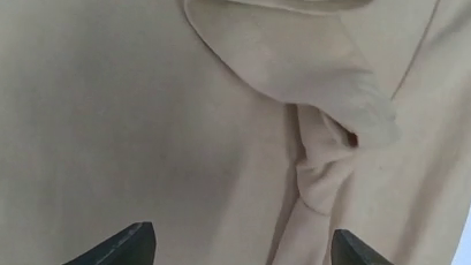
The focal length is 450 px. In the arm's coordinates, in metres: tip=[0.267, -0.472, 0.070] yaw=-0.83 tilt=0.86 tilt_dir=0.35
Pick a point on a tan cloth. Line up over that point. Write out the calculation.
Tan cloth: pixel (65, 111)
Going straight down, the gripper lands at: (197, 212)
Gap right in the image ≈ -0.051 m
Gap up in the image ≈ 0.042 m
Image right, in the arm's axes = (cos(yaw), sin(yaw)) = (cos(-0.83), sin(-0.83)) = (0.675, -0.738)
Image up, in the arm's axes = (-sin(yaw), cos(yaw)) = (0.738, 0.675)
Move = gap right · image right + gap up · image up = -0.051 · (0.675, -0.738) + 0.042 · (0.738, 0.675) = (-0.003, 0.066) m
Target = tip + move = (0.267, -0.472) + (-0.003, 0.066) = (0.264, -0.406) m
Length of the move = √((-0.003)² + 0.066²) = 0.066 m
Lined up to begin with (within 0.02 m)? 0.066 ≥ 0.02, so no
